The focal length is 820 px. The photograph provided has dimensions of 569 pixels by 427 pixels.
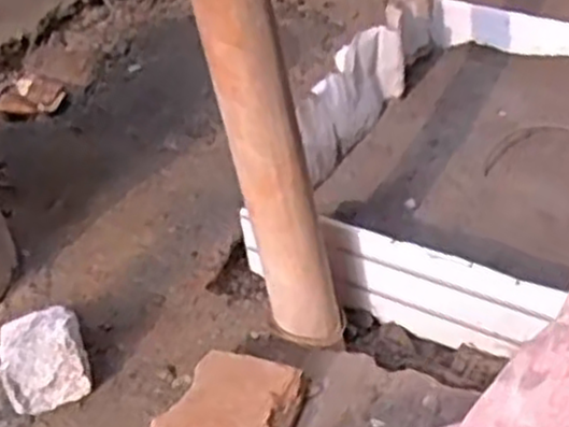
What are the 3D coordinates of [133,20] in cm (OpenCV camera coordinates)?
(-27.9, -35.7, 155.5)

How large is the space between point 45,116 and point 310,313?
0.679 meters

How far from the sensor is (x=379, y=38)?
111.9 centimetres

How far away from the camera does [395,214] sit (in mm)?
1001

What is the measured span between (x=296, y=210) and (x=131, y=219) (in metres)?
0.370

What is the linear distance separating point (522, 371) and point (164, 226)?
77.6cm

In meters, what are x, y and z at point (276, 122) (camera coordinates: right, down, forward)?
(-0.006, -0.078, 0.707)

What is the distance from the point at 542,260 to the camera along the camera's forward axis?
2.999ft

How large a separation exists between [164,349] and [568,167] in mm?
549

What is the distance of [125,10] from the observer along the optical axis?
1605 mm

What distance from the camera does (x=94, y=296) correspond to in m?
0.952

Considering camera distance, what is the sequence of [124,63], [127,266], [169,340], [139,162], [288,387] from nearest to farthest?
1. [288,387]
2. [169,340]
3. [127,266]
4. [139,162]
5. [124,63]

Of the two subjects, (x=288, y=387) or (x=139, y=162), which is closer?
(x=288, y=387)

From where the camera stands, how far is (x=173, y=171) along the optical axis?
112.9cm

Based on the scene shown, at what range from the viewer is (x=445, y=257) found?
0.821 m

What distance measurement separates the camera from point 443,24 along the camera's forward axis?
1289 mm

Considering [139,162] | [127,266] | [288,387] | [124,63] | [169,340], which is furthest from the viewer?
[124,63]

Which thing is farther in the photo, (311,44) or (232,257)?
(311,44)

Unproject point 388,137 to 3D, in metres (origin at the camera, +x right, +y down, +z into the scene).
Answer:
(0.147, -0.108, 1.156)

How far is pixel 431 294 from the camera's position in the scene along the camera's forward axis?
86.4cm

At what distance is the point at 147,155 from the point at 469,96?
18.59 inches

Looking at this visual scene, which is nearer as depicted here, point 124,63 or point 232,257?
point 232,257

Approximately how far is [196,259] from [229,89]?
33.9 cm
